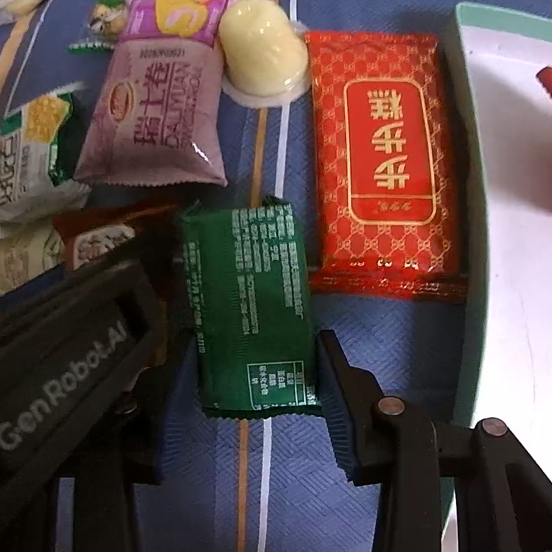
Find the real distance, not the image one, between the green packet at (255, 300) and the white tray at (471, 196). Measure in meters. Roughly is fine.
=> 0.08
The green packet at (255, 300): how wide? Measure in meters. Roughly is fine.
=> 0.04
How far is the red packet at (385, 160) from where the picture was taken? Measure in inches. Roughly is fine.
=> 5
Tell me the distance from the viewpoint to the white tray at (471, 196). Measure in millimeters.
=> 104
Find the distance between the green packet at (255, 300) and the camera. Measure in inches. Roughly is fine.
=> 4
